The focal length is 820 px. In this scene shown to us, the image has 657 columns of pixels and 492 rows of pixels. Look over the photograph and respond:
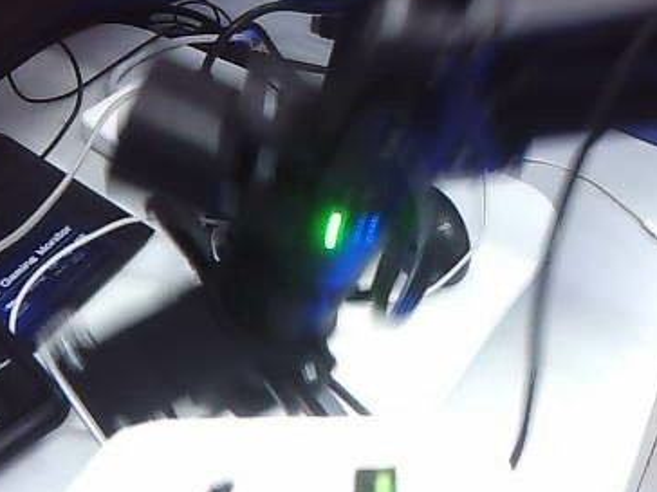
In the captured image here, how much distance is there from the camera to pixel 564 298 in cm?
64.0

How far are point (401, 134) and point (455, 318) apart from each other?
312 millimetres

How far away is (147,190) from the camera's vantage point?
0.32 meters

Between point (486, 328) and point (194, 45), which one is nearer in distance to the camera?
point (486, 328)

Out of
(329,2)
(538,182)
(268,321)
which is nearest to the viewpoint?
(268,321)

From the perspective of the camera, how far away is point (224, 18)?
2.822 feet

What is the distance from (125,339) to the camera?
351 mm

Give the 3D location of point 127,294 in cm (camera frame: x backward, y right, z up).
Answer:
(-56.7, -13.6, -3.4)

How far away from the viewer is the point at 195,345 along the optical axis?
35.7 centimetres

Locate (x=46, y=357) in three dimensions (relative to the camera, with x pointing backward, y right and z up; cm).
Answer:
(-52.4, -17.5, -7.0)

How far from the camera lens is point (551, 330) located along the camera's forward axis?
0.62m

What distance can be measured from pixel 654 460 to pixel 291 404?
1.32 m

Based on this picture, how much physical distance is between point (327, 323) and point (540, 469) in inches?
9.81

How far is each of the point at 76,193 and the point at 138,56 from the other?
184mm

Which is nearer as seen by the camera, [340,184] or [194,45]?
[340,184]

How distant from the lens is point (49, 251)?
1.889 ft

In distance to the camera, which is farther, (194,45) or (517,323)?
(194,45)

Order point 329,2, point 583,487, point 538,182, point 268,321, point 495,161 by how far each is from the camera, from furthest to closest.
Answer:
point 329,2
point 538,182
point 583,487
point 268,321
point 495,161

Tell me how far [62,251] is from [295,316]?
280 mm

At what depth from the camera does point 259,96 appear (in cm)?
30.7

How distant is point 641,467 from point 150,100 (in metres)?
1.42

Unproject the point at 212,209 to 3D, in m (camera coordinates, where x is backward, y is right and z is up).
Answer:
(-0.318, -0.044, 0.014)

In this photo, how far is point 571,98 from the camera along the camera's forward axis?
10.62 inches
